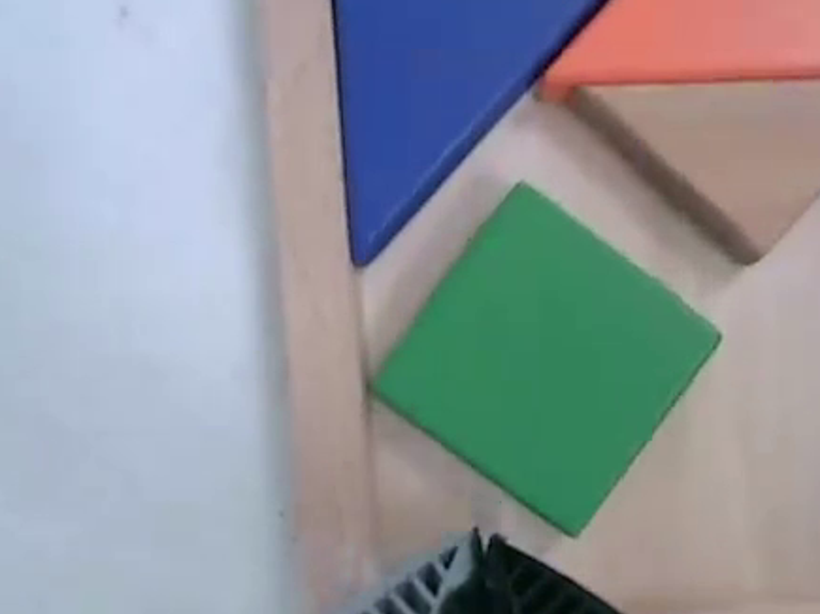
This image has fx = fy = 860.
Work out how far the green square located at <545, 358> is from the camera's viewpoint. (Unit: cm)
12 centimetres

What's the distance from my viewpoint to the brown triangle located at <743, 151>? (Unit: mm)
117 millimetres

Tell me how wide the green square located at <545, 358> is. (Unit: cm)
4 centimetres

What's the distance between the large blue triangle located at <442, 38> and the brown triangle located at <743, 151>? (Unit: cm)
4 centimetres

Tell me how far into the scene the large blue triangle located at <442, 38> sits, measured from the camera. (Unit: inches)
4 inches

